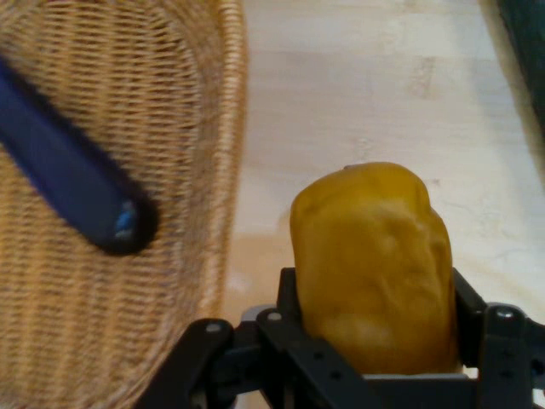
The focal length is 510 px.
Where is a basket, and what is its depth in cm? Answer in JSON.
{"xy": [111, 324], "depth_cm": 31.6}
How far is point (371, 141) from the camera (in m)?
0.308
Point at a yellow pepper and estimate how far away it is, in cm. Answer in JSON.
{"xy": [375, 264], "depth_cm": 14.6}
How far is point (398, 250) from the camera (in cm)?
14.6
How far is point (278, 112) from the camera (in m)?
0.322
